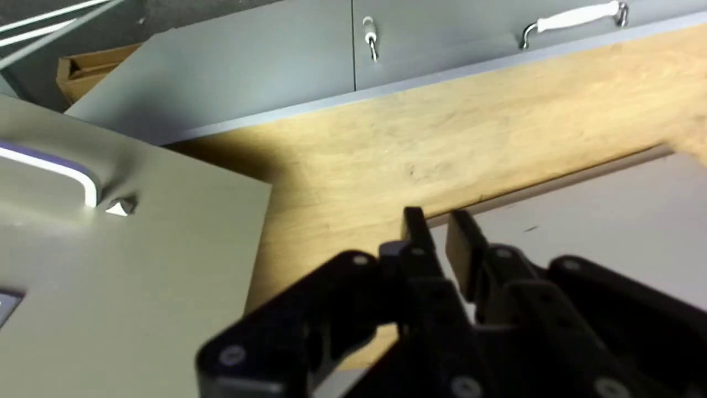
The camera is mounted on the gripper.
point (415, 232) depth estimate: 14.6cm.
point (323, 268) depth: 11.6cm.
depth margin point (324, 278) over point (286, 347): 2.4cm.
